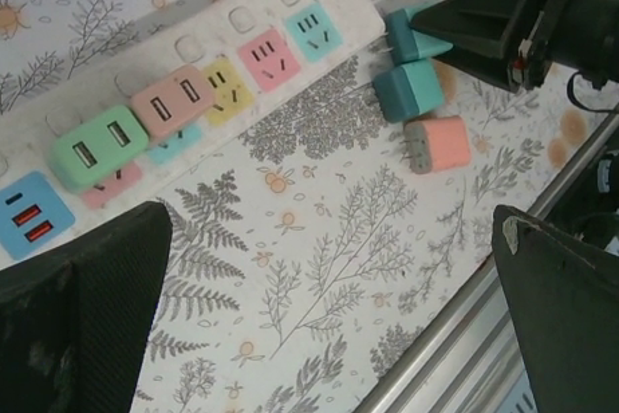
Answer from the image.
Pushing the teal plug located at (407, 90) leftward: does that bring it nearer the image centre? Return JSON.

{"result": "yes"}

If this picture were projected onto a translucent screen, which side would the pink plug located at (438, 141) be on for someone watching from behind it: right or left? Return JSON.

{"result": "left"}

